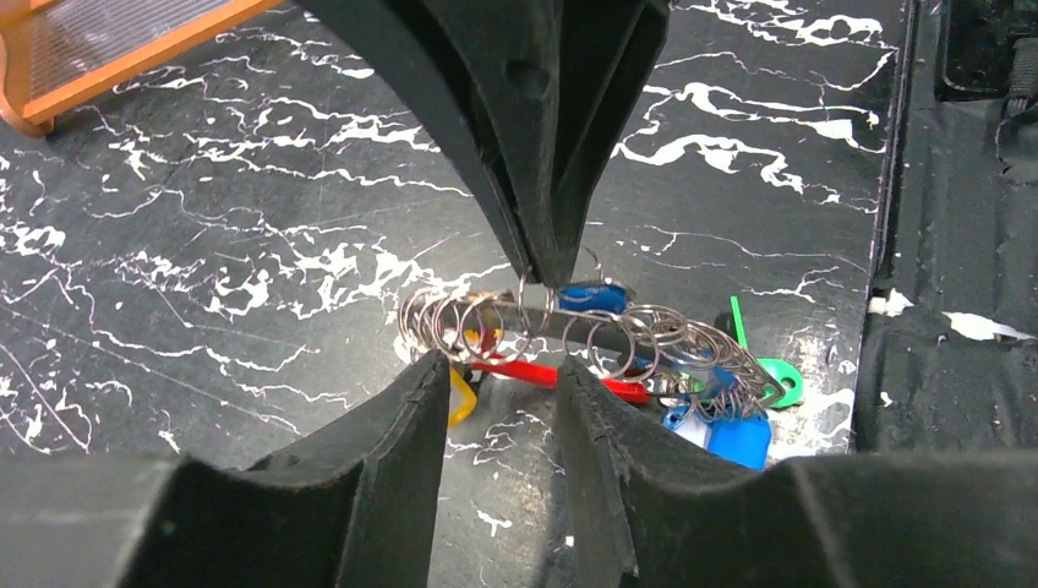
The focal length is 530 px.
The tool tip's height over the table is 108mm.
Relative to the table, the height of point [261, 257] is 0mm.
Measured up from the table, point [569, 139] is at 148mm.
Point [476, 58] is 185mm above the table.
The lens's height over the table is 247mm.
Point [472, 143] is 161mm above the table.
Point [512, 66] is 182mm above the table.
